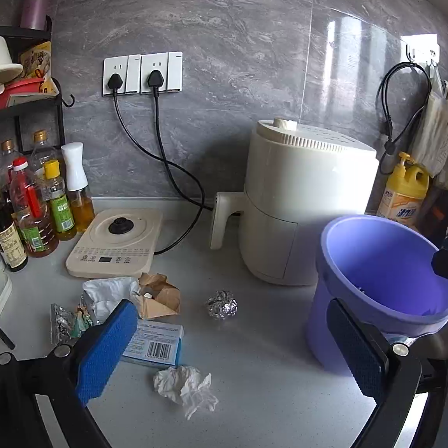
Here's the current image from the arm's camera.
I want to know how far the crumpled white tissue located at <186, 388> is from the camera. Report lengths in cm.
24.4 centimeters

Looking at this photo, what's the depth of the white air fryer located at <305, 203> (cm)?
32.2 centimeters

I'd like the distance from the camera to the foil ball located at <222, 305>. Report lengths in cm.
33.0 centimeters

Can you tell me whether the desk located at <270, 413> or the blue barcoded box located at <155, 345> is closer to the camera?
the desk

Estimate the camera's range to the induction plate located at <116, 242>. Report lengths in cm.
44.0 centimeters

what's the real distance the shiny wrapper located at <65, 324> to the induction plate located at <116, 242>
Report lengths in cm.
21.7 centimeters

